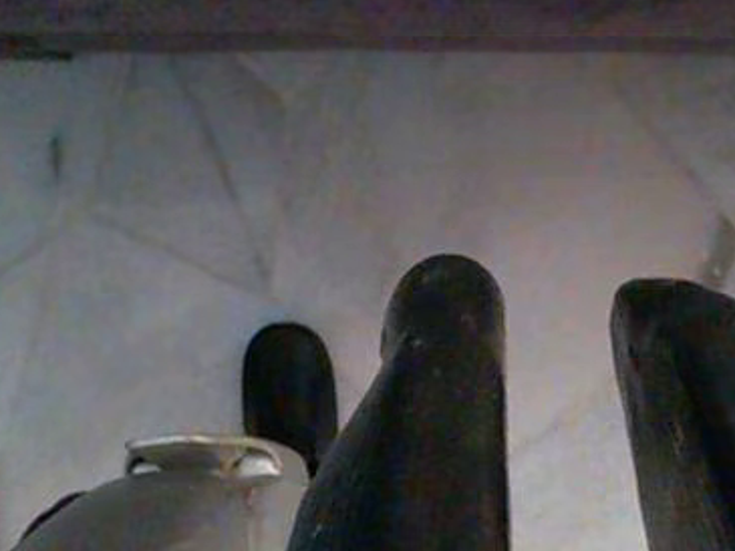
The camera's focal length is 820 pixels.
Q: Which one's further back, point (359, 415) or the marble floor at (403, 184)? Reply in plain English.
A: That's the marble floor at (403, 184).
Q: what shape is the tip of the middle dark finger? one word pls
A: Rounded
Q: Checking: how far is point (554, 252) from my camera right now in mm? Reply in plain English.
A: Roughly 649 millimeters.
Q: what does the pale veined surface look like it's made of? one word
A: Marble
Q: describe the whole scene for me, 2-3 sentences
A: The view is mostly a pale greyish surface with darker vein-like lines, with a dark purplish-brown band across the top. Several dark, blunt-ended finger-like parts reach in from the bottom, and a smooth grey-white part with a raised rim sits at the lower left. The image is dim and a bit blurry.
